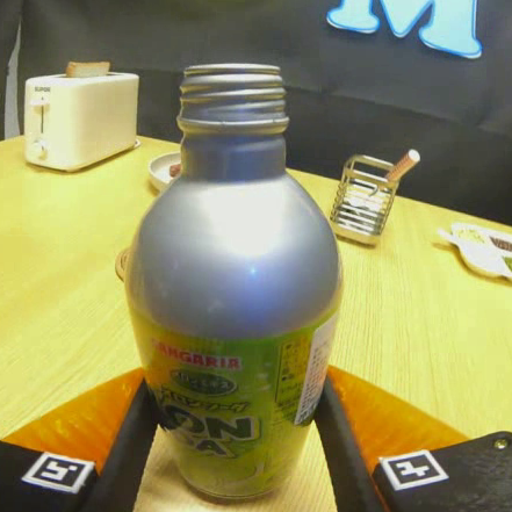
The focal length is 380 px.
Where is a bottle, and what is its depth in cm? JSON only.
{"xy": [235, 298], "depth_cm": 8.3}
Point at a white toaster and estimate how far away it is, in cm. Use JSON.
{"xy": [79, 119], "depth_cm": 54.3}
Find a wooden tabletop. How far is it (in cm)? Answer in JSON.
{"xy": [483, 368], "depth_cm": 25.2}
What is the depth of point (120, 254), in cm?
36.9
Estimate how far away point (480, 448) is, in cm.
6.5
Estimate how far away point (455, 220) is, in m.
0.57
